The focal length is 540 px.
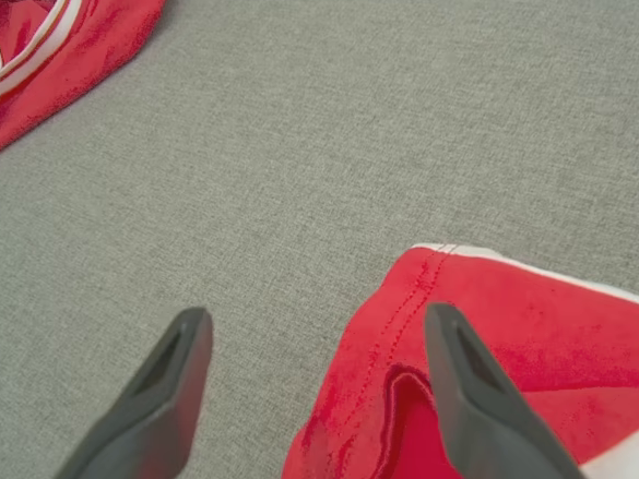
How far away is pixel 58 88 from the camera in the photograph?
34.5 centimetres

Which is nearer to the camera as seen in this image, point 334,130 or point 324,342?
point 324,342

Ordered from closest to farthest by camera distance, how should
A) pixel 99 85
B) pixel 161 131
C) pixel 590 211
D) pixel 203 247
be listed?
pixel 590 211, pixel 203 247, pixel 161 131, pixel 99 85

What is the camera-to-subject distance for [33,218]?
307mm

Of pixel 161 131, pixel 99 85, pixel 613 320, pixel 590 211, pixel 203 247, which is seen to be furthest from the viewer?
pixel 99 85

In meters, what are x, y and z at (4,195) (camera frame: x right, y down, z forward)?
(-0.196, -0.027, 0.327)

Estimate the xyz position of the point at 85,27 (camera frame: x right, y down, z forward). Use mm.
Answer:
(-149, -135, 345)

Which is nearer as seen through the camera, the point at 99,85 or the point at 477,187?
the point at 477,187

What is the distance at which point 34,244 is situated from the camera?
296 mm

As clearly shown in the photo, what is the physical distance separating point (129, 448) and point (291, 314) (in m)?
0.155

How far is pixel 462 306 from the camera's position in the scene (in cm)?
15.9

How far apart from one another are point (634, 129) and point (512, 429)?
0.195 meters

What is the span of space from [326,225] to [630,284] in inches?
4.74

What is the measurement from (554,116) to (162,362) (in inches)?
8.38

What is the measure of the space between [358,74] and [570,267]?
148 millimetres

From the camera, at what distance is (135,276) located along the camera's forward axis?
26.1cm

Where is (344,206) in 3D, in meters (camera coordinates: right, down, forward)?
(0.011, -0.014, 0.245)

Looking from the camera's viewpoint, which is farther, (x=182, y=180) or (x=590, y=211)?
(x=182, y=180)

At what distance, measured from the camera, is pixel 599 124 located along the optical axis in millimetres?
232

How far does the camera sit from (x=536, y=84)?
254mm

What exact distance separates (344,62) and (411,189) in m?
0.096

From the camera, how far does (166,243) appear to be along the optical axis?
265mm

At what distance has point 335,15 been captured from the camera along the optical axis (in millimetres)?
322
